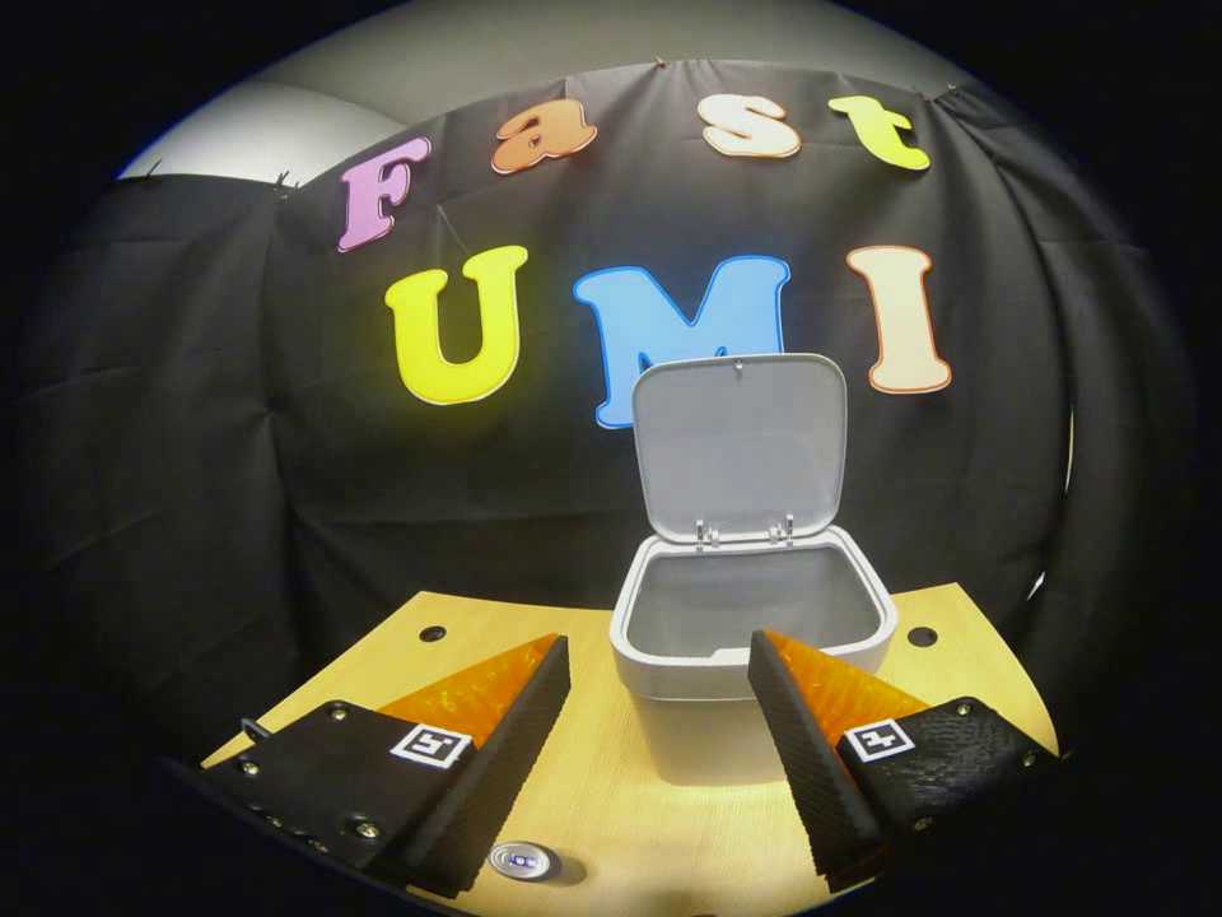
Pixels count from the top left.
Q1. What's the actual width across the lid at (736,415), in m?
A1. ~0.190 m

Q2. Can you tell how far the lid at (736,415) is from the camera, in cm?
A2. ~34.0 cm

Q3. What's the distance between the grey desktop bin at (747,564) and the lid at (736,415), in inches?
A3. ~6.4 in

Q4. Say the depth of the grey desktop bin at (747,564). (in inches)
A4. ~14.9 in

